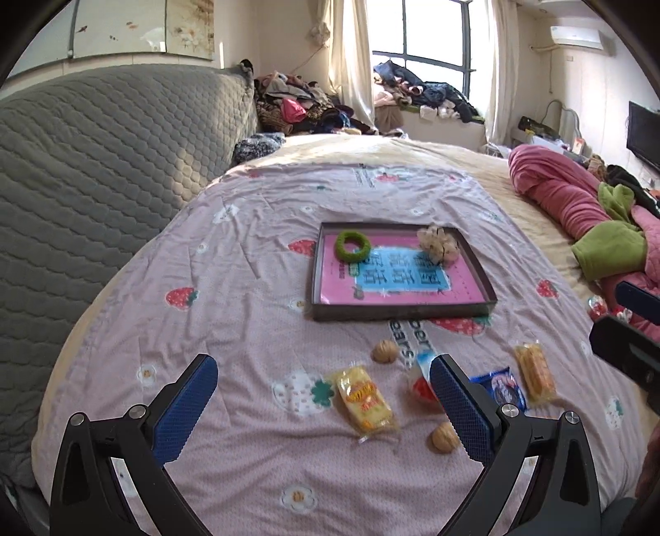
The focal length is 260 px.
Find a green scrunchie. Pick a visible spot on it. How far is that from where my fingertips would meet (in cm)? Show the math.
Where the fingertips would meet: pixel (325, 349), depth: about 13.1 cm
Green scrunchie: pixel (356, 237), depth: about 50.5 cm
Forward = object depth - fingertip depth = 50.5 - 13.1 = 37.4 cm
Right of the fingertips: about 6.1 cm
Down from the fingertips: about -12.6 cm
Total distance = sqrt(forward^2 + right^2 + down^2) = sqrt(37.4^2 + 6.1^2 + (-12.6)^2) = 39.9 cm
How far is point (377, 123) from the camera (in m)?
2.239
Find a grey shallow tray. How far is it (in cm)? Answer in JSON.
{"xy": [321, 311], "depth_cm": 36.8}
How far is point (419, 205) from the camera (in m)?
0.628
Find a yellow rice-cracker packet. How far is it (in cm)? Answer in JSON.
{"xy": [370, 412], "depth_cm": 24.4}
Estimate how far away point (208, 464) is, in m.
0.203
